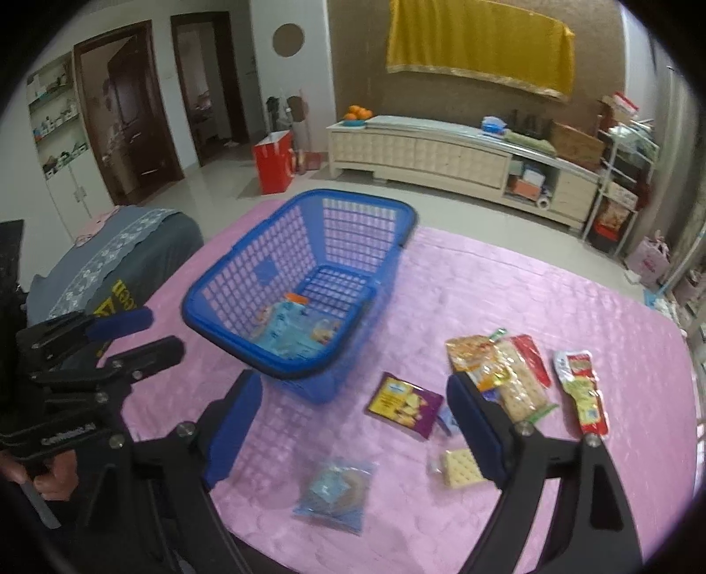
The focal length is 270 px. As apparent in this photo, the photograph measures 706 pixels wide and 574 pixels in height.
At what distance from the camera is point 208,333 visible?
0.21 meters

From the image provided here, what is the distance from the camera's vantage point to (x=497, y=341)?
316 mm

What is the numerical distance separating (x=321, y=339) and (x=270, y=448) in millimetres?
139

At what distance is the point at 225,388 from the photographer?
30.5 cm

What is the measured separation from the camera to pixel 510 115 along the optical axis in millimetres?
1198

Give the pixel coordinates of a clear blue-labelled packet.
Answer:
[333, 492]

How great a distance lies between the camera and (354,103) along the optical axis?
1.61 m

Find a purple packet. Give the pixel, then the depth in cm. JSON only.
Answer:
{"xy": [404, 404], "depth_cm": 27.7}

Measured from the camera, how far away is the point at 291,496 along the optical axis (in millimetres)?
218

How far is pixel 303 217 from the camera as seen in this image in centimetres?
37.9

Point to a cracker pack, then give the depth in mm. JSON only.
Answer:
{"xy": [463, 468], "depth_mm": 216}

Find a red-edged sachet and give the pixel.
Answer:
[583, 393]

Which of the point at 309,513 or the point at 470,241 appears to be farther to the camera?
the point at 470,241

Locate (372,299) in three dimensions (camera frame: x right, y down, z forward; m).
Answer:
(0.016, -0.001, 0.228)

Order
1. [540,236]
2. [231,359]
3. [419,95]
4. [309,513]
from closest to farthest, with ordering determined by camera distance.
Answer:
1. [309,513]
2. [231,359]
3. [540,236]
4. [419,95]

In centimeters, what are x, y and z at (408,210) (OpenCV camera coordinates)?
(6.9, -11.2, 32.2)

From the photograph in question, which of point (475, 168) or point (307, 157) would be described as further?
point (307, 157)

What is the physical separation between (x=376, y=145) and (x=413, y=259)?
1.34 m

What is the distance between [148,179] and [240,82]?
1653 mm

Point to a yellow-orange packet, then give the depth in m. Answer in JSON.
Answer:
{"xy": [475, 356], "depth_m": 0.306}

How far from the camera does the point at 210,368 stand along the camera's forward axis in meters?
0.32

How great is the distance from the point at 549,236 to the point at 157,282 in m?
1.82
